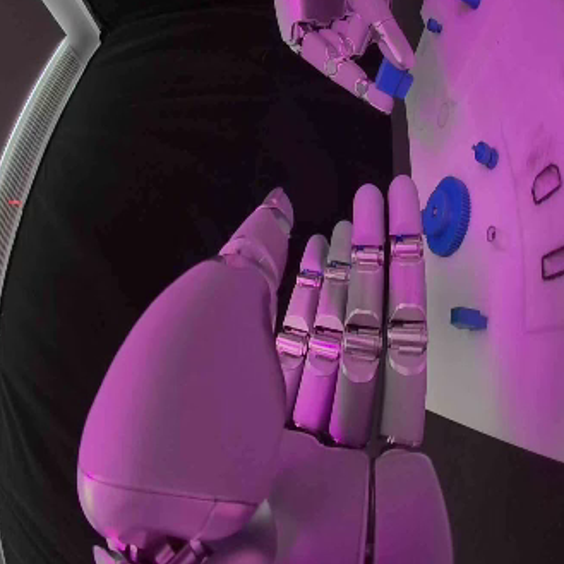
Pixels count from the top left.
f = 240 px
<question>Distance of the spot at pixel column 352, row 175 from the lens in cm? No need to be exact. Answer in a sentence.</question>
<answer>I'd estimate 71 cm.</answer>
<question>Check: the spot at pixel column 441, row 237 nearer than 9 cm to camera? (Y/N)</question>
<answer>N</answer>
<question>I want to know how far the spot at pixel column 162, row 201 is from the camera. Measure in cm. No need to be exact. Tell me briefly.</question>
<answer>Estimated at 73 cm.</answer>
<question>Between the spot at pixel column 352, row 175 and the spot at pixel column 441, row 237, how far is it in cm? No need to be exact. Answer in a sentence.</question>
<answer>It's about 57 cm.</answer>
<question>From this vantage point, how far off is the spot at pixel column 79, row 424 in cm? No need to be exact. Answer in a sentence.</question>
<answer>The camera is 59 cm from the spot at pixel column 79, row 424.</answer>
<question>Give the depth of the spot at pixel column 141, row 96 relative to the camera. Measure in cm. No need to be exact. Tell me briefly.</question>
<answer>81 cm from the camera.</answer>
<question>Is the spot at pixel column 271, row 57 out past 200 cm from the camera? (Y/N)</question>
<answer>N</answer>
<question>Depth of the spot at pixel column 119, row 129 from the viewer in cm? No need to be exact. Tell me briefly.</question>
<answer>79 cm, roughly.</answer>
